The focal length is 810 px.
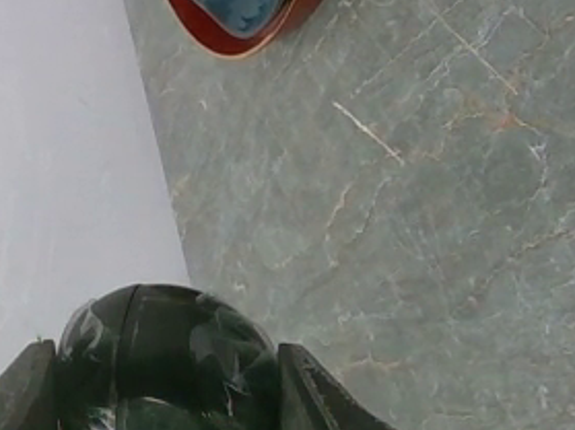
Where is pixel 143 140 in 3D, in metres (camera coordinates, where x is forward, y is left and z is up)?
(0.839, 0.152, 0.078)

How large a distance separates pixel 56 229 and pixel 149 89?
172mm

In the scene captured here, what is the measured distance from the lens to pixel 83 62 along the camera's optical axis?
821 mm

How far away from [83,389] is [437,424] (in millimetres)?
335

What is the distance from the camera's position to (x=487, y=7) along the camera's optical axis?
33.7 cm

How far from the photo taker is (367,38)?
1.363ft

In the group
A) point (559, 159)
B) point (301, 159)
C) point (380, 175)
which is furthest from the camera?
point (301, 159)

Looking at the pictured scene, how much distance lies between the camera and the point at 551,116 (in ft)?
1.045

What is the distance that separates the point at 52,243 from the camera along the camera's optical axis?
0.793 m

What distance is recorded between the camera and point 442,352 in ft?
1.365

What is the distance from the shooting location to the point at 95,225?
812mm

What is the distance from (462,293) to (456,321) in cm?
1.7

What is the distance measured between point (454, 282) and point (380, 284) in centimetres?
6.7

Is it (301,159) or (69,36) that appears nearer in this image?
(301,159)

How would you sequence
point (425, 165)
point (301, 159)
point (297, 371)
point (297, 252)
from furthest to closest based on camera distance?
point (297, 252) > point (301, 159) > point (425, 165) > point (297, 371)

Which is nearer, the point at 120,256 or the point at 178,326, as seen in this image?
the point at 178,326

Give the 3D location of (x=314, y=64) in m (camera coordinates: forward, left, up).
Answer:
(0.470, -0.014, 0.086)

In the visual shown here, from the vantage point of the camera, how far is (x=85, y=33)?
82.4cm

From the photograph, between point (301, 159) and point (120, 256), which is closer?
point (301, 159)

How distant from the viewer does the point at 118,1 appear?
2.756 feet

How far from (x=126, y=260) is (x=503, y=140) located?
21.53 inches

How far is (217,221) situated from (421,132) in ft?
0.991

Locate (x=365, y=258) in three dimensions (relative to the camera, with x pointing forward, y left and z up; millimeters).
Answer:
(463, -43, -25)
